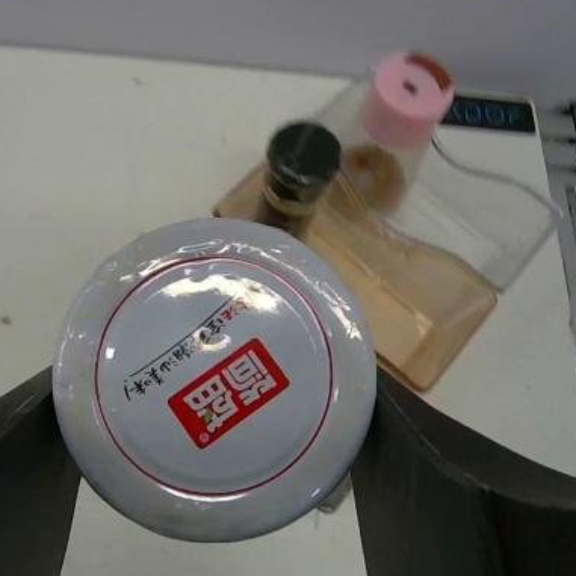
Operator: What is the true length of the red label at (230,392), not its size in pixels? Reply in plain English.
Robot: The longest visible dimension of the red label at (230,392) is 2.0 cm.
